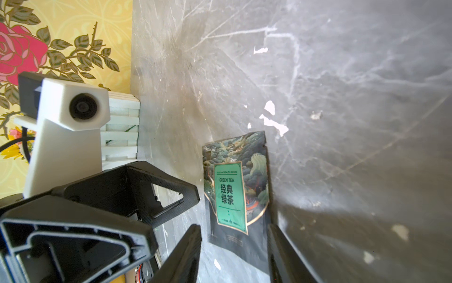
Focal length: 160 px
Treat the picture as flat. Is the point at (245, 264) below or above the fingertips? Below.
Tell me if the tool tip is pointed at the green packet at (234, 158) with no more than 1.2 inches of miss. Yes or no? Yes.
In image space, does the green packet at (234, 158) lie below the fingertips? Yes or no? No.
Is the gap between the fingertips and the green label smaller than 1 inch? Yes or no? No.
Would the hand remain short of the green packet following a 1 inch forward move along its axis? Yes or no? Yes.
